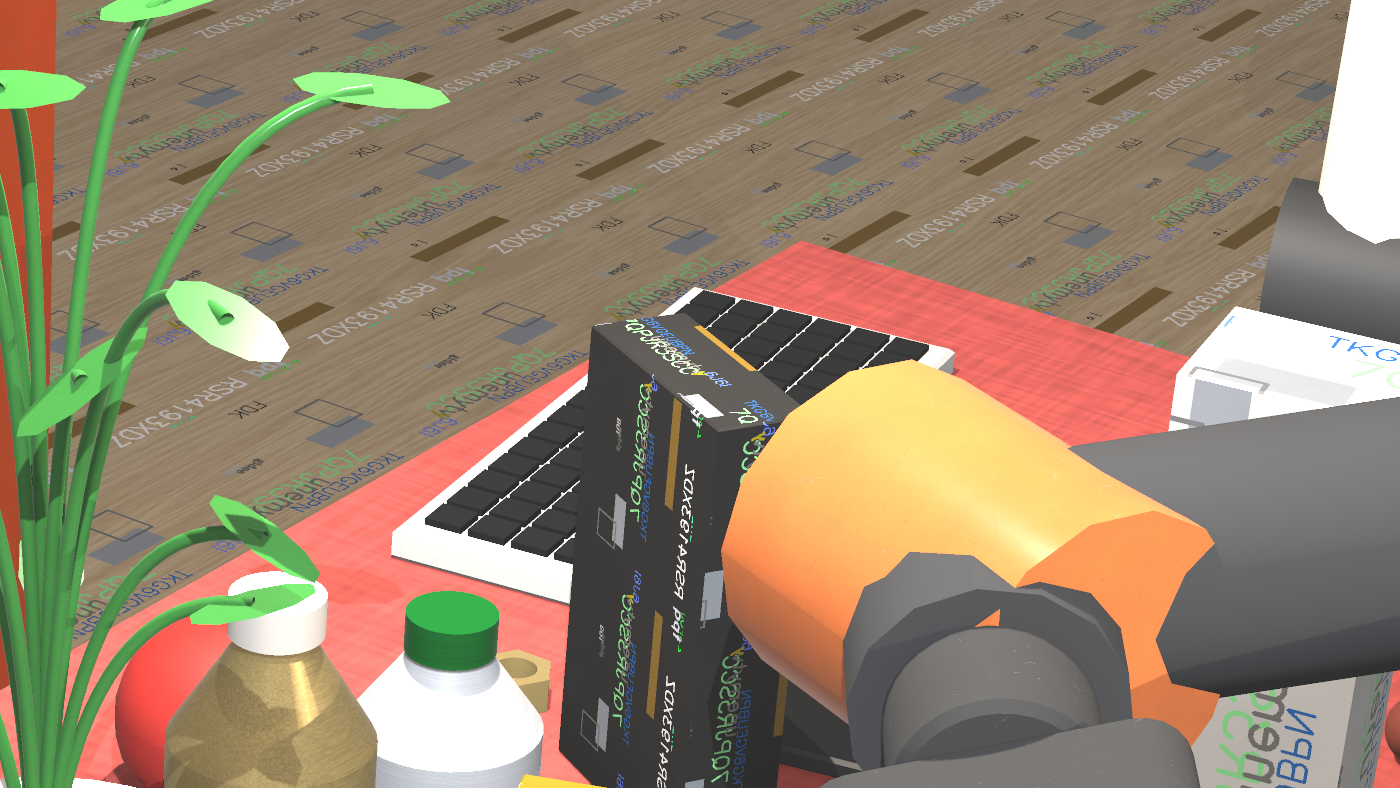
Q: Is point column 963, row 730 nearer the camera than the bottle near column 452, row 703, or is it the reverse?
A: Point column 963, row 730
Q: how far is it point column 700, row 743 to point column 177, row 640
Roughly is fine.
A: About 0.2 m
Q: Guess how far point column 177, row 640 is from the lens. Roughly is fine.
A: About 1.4 m
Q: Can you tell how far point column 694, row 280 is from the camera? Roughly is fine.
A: About 3.8 m
